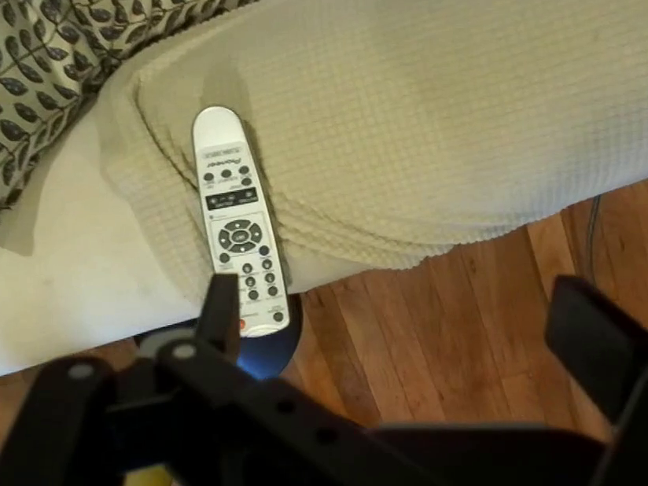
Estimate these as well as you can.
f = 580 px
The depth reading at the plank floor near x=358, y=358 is 115.3 centimetres.
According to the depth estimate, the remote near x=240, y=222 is 38.7 centimetres from the camera.
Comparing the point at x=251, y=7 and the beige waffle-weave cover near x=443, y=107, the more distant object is the point at x=251, y=7.
